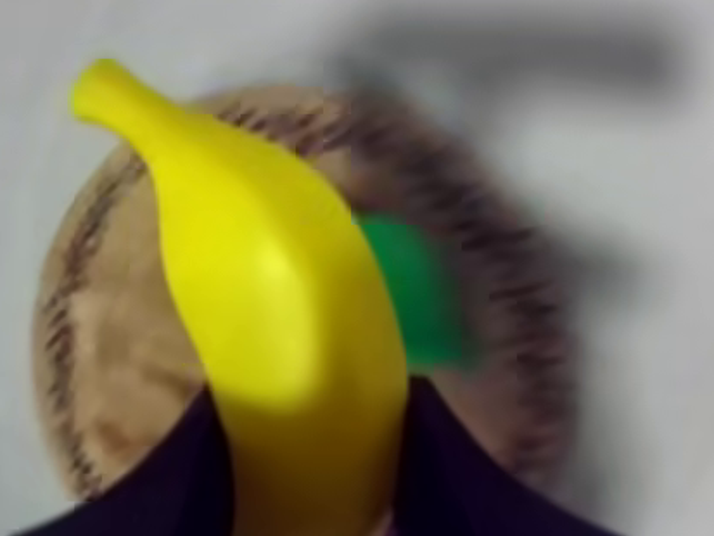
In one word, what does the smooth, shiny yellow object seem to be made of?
Plastic
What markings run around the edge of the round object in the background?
Short dark marks
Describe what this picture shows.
A yellow banana is held up close between dark gripper fingers, above a blurry round brown object with a green item on it, on a pale surface.
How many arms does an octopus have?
An octopus has eight arms.
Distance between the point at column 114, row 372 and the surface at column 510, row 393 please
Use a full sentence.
Taking depth into account, the point at column 114, row 372 and the surface at column 510, row 393 are 22.4 centimetres apart.
